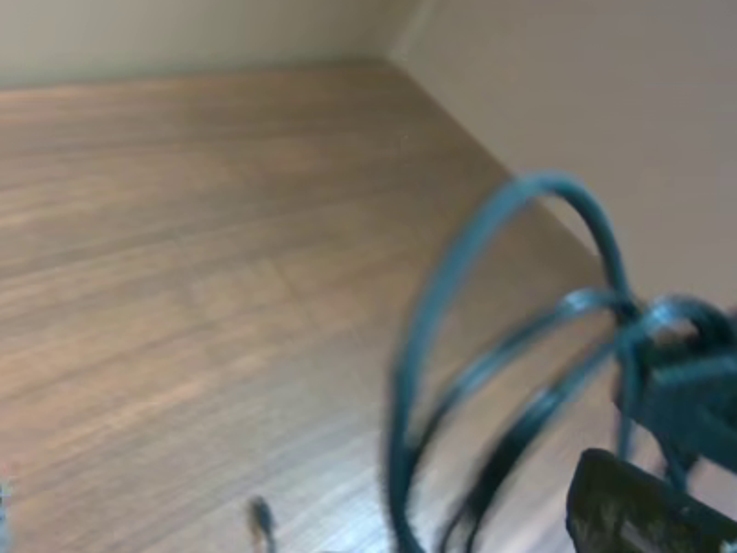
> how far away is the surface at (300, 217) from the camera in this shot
Around 64.8 cm.
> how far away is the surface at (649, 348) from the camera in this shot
Around 15.5 cm.
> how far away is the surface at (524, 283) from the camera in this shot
Around 76.0 cm.
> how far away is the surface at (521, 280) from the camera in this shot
Around 76.4 cm.
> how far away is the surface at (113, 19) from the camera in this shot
Around 60.8 cm.
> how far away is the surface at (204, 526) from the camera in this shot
Around 40.0 cm.
